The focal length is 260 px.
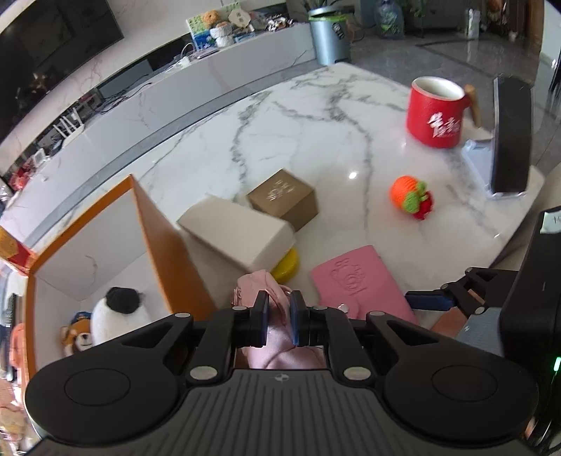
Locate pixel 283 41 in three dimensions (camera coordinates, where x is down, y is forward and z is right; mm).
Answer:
(-1333, 1457, 18)

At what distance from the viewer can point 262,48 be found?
143.4cm

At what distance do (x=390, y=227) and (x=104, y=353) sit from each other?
0.957 feet

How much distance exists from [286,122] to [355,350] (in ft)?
1.486

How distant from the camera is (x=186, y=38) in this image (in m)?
1.367

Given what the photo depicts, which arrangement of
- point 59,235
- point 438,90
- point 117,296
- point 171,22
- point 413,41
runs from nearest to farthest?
point 117,296 → point 59,235 → point 438,90 → point 171,22 → point 413,41

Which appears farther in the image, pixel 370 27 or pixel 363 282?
pixel 370 27

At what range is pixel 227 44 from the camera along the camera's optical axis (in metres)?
1.375

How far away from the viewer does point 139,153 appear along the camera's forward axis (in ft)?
4.516

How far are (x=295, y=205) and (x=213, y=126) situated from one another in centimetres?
34.1

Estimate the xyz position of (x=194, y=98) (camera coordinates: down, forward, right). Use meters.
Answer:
(-0.884, 1.472, -0.560)

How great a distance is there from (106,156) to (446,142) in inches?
71.20

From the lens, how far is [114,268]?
320 millimetres

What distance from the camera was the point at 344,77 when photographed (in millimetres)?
529

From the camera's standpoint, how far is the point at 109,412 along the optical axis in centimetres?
3.8

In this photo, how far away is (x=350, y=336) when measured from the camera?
0.079m

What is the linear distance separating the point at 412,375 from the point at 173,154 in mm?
534

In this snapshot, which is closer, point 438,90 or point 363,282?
point 363,282

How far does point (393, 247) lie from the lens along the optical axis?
0.271m

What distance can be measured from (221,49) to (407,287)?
68.86 inches

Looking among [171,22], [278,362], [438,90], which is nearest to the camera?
[278,362]

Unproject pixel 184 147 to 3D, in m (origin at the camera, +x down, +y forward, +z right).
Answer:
(-0.176, 0.487, -0.196)
